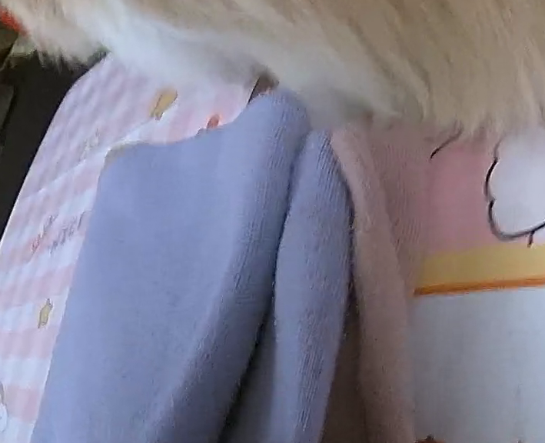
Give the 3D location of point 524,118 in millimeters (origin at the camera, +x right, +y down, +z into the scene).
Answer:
(89, -39, 189)

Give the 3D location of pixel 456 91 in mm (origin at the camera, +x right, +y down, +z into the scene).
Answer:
(65, -48, 195)

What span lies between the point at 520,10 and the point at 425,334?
110mm

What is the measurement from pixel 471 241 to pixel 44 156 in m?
0.621

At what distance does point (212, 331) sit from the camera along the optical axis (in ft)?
0.517

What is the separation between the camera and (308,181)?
7.35 inches

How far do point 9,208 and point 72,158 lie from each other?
183mm

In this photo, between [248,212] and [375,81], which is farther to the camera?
[375,81]

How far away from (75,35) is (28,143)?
1.603ft

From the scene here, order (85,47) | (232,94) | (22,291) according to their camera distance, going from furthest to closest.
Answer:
(22,291)
(232,94)
(85,47)

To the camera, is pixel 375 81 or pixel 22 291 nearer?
pixel 375 81

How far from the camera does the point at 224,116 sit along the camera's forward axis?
0.366m

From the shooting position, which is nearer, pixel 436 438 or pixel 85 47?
pixel 436 438

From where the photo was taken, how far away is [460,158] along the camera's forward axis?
215 mm

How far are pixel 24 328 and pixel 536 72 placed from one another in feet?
1.507

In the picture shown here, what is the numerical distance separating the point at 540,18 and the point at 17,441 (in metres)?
0.436

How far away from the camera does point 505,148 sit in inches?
7.90

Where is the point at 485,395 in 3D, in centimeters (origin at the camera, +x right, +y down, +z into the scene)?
(6.6, 5.0, 16.2)

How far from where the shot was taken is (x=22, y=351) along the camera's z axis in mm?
461

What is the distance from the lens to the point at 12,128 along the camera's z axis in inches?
28.45

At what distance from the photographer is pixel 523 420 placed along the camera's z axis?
0.150 m

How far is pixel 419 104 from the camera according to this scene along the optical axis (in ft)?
0.695

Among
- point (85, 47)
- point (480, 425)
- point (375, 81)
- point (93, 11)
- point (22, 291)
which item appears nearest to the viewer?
point (480, 425)
